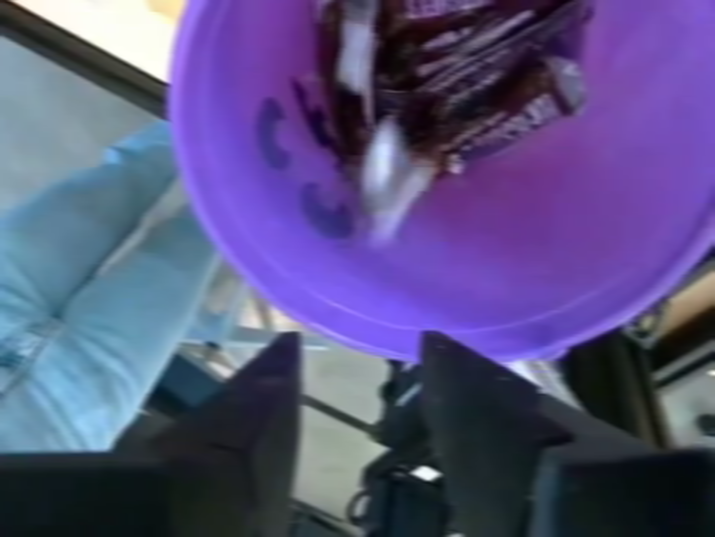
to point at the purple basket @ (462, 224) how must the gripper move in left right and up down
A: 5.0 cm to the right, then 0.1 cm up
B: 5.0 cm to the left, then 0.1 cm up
A: 5.0 cm to the right, then 0.1 cm up
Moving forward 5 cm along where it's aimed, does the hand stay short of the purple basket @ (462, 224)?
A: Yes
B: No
A: Yes
